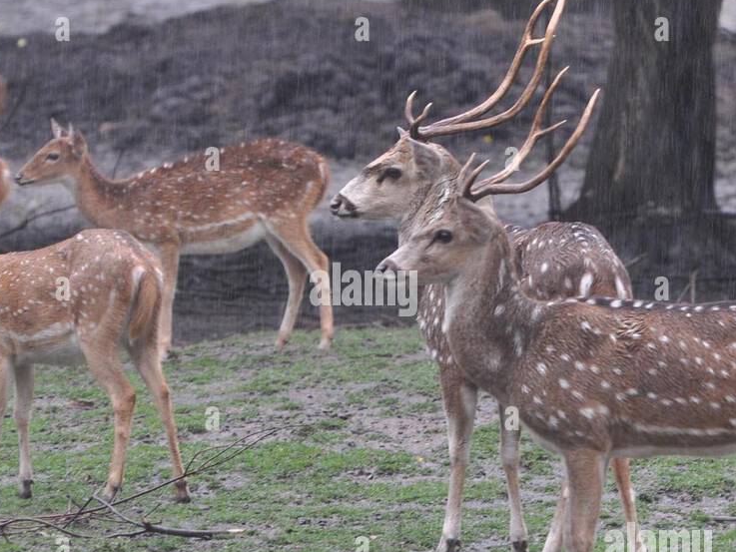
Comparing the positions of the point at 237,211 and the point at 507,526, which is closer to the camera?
the point at 507,526

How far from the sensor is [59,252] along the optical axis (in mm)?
8747

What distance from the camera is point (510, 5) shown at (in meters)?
19.1

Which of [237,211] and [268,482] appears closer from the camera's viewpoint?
[268,482]

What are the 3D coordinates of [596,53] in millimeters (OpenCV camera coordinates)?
(2204, -2144, 17695)

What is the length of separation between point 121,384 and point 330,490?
3.61 ft

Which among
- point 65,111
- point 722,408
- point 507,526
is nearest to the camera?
point 722,408

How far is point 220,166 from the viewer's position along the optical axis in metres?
12.1

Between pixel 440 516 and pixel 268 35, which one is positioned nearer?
pixel 440 516

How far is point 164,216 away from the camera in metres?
12.0

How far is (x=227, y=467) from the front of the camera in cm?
904

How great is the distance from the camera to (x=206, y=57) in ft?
59.5

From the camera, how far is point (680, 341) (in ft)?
20.9

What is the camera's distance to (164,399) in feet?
28.4

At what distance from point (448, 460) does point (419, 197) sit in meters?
1.87

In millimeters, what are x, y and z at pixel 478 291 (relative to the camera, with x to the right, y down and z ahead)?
(410, 59, 6764)

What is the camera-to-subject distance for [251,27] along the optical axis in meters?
18.8

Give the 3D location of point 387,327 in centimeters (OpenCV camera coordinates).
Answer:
(14, 36, 1271)

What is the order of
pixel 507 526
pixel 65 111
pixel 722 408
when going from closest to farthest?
pixel 722 408
pixel 507 526
pixel 65 111

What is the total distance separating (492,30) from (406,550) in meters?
11.1

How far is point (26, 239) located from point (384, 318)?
3.14m

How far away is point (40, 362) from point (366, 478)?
1.67 m

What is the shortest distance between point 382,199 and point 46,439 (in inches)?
114
